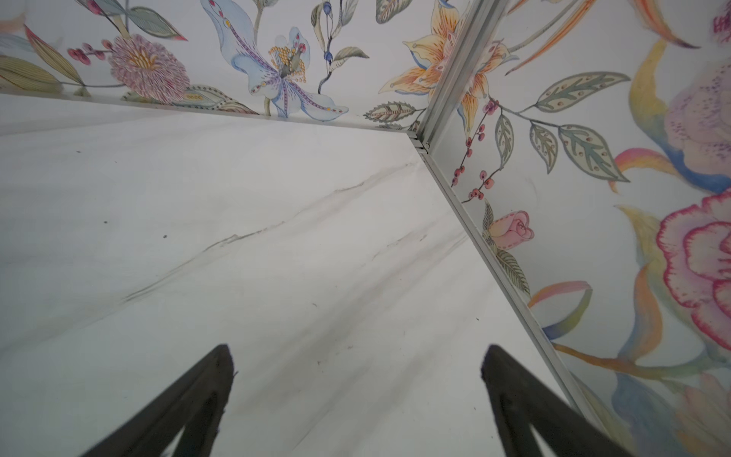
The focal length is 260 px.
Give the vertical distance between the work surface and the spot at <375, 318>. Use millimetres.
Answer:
0mm
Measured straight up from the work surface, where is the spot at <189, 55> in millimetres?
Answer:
55mm
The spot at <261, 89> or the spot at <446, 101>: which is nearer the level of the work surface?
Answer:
the spot at <261, 89>
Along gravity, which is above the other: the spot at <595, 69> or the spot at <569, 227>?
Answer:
the spot at <595, 69>
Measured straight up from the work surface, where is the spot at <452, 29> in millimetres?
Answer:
154mm
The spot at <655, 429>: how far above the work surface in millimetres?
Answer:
0mm
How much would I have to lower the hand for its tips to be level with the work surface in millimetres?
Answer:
122mm
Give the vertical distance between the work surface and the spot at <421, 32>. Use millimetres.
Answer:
141mm
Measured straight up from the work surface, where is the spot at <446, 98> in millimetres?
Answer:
67mm
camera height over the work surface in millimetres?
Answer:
223mm
